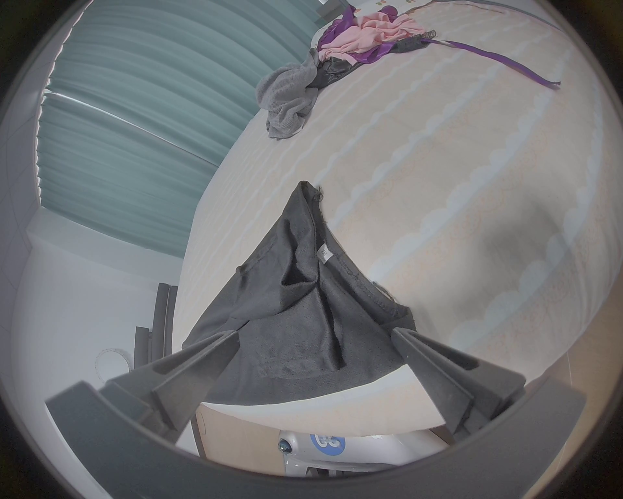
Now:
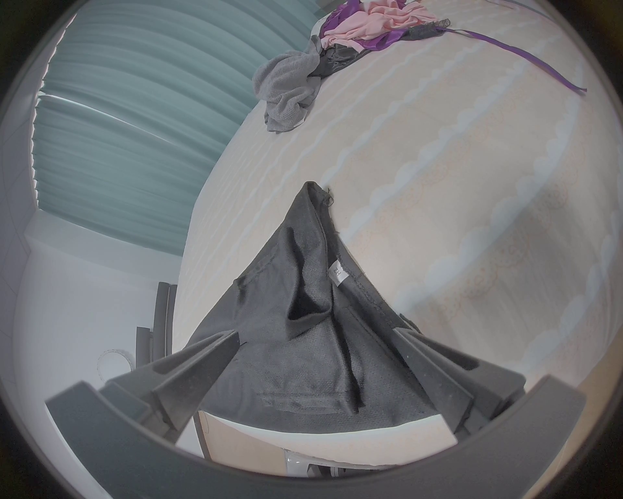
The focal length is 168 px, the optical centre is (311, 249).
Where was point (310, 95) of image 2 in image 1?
[307, 106]
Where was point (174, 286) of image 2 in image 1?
[175, 287]
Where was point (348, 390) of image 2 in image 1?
[331, 348]
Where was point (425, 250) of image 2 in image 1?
[392, 230]
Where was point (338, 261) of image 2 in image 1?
[325, 244]
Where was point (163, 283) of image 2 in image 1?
[163, 284]
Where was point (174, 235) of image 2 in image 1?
[175, 237]
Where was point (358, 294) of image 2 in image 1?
[340, 269]
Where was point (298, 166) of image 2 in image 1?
[295, 169]
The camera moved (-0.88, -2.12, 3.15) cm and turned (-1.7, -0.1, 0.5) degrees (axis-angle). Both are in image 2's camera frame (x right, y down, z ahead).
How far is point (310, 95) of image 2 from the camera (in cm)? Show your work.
Same point in image 1: (307, 106)
Lens distortion: too large to triangulate
Depth by eye: about 27.3 cm
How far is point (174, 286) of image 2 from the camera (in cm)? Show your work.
Same point in image 1: (175, 287)
Lens distortion: too large to triangulate
Depth by eye: about 192.4 cm
